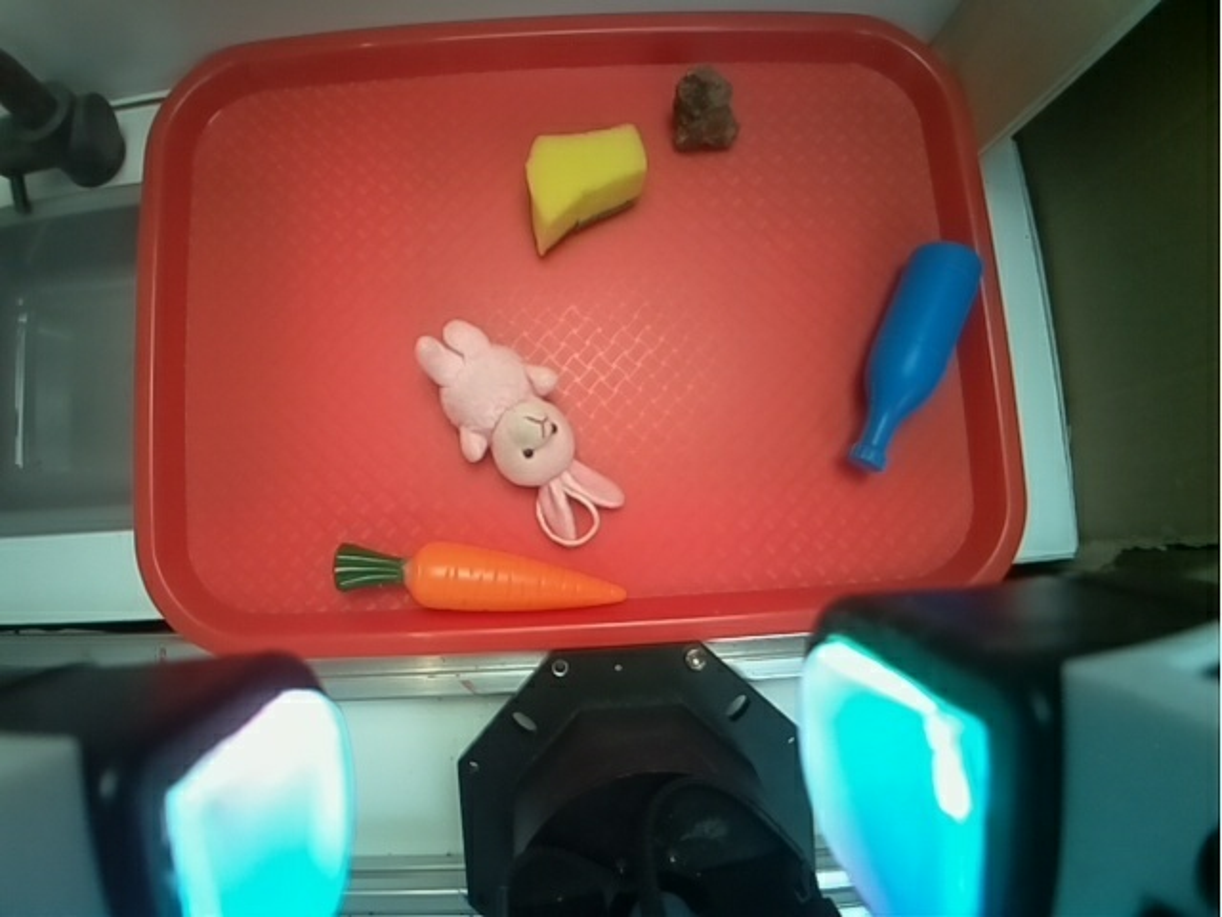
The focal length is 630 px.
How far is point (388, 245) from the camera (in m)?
0.33
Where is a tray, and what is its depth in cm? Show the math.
Pixel: (571, 621)
Opposite edges: (136, 356), (999, 308)
Apparent size = √((999 − 136)² + (356 − 308)²) = 864 px
True size ≈ 44.5 cm
Distance from the camera = focal length × true size / apparent size = 630 × 44.5 / 864 = 32.4 cm
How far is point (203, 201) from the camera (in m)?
0.33
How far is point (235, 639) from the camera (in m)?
0.30
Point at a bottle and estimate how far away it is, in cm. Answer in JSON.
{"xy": [911, 350], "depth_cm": 30.6}
